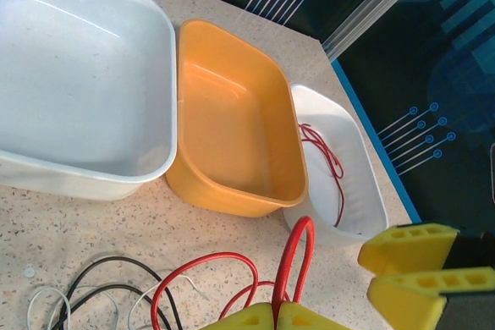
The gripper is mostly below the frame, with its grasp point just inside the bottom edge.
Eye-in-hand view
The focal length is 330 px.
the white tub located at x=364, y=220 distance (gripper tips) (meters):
0.431
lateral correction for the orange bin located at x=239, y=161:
left
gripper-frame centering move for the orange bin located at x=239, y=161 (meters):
left by 0.047, down by 0.074
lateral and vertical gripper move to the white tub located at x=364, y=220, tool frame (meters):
right by 0.134, down by 0.179
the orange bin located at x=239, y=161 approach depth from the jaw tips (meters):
0.337
